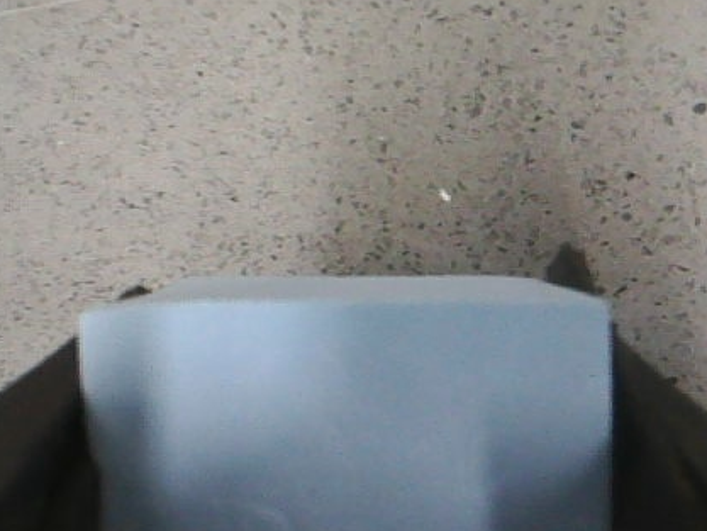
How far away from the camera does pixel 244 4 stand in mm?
261

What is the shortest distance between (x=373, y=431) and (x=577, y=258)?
13.6 cm

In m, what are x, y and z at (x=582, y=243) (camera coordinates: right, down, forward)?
(0.058, -0.006, 0.210)

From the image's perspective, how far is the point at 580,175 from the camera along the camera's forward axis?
0.694 feet

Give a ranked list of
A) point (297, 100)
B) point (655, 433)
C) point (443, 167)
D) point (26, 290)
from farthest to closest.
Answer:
1. point (26, 290)
2. point (297, 100)
3. point (443, 167)
4. point (655, 433)

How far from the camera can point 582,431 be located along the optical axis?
90mm

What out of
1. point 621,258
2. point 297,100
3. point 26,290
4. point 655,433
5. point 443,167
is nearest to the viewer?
point 655,433

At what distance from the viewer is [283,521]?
8.9cm

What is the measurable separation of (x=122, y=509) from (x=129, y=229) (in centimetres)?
19.2

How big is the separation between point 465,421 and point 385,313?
0.01 meters

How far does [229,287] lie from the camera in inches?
4.44

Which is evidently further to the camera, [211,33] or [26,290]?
[26,290]

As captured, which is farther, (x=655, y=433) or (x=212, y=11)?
(x=212, y=11)

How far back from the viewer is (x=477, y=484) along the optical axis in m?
0.09

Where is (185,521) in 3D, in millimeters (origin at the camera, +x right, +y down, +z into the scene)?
(-17, 26, 89)

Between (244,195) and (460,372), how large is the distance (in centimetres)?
17.5

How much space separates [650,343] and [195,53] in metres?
0.16

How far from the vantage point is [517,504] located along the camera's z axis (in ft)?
0.29

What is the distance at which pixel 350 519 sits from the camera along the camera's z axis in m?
0.09

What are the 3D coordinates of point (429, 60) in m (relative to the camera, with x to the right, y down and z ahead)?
(0.022, -0.058, 0.232)

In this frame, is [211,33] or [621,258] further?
[211,33]

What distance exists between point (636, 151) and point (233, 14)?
0.13 m

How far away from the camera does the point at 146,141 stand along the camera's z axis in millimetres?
272
